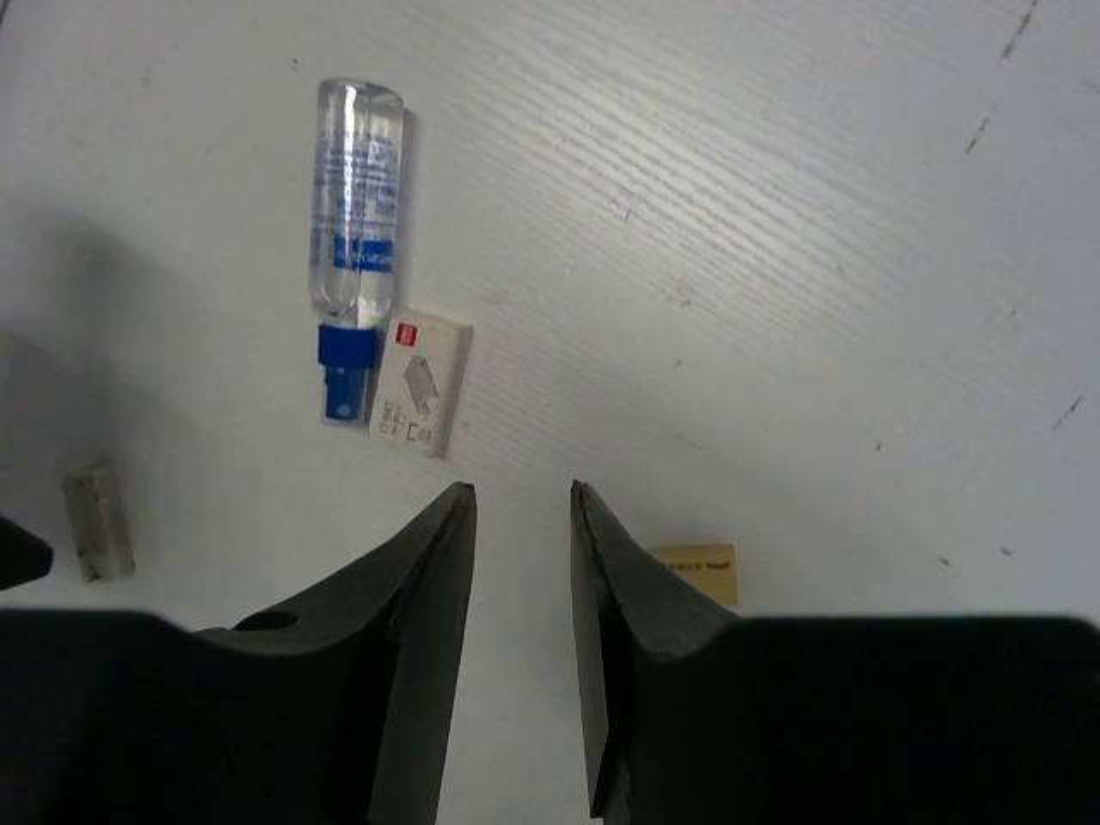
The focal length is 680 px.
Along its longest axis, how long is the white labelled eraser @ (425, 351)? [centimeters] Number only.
5.4
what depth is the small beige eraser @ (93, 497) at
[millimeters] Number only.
314
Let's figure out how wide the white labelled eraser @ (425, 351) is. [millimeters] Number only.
33
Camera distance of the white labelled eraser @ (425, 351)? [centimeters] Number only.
26.6
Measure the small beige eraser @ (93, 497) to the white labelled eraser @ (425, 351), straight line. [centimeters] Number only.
18.4
